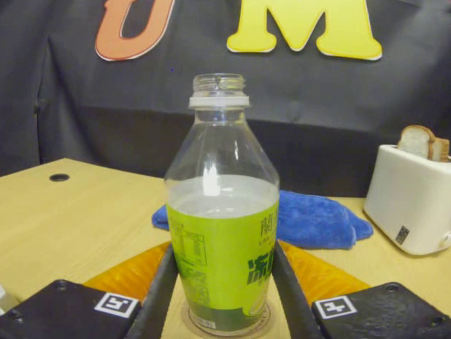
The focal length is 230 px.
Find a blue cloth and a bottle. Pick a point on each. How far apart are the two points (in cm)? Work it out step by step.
Blue cloth: pixel (320, 226), depth ~ 31.9 cm
Bottle: pixel (222, 178), depth ~ 10.5 cm
Gap in the image plane ~ 19.0 cm
Depth gap = 31.9 - 10.5 = 21.4 cm
Total distance = sqrt(gap in the image plane**2 + depth gap**2) = sqrt(19.0**2 + 21.4**2) = 28.6 cm
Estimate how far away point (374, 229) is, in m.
0.340
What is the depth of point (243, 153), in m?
0.111
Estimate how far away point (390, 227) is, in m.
0.297
